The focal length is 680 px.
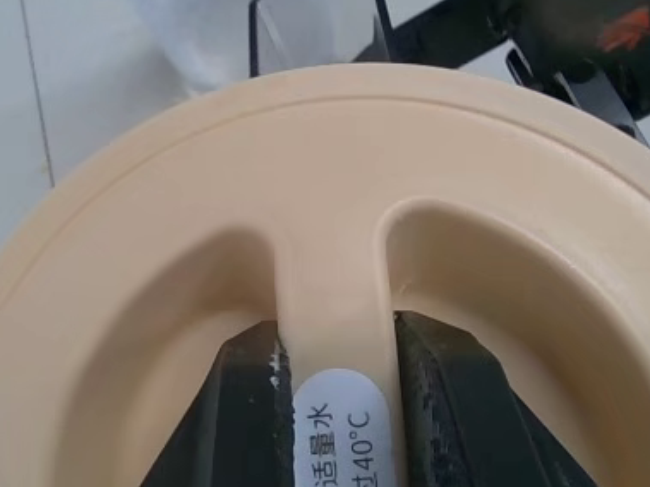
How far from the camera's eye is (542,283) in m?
0.100

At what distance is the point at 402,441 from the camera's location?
0.272ft

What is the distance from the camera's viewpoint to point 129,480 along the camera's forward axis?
0.105m

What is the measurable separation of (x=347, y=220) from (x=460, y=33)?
14.2 cm

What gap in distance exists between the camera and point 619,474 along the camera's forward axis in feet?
0.307

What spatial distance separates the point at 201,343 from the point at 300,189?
0.031 m

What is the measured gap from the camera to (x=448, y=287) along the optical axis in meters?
0.110

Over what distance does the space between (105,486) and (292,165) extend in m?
0.058

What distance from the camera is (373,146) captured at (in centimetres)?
10.8

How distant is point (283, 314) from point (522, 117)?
50 millimetres

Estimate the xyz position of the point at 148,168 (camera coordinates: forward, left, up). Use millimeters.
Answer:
(110, 29, 12)

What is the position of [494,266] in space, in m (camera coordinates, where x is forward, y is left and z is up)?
(0.104, -0.025, -0.004)

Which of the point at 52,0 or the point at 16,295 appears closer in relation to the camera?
the point at 16,295

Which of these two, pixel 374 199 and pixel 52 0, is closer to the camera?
pixel 374 199

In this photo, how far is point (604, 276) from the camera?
0.316 feet

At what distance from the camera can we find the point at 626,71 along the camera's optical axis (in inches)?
7.48

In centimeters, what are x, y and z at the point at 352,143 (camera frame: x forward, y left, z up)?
(10.9, -0.4, 1.6)

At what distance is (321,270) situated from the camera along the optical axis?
97 mm

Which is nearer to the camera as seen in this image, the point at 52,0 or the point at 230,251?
the point at 230,251

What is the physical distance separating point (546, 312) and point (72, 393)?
7.1cm
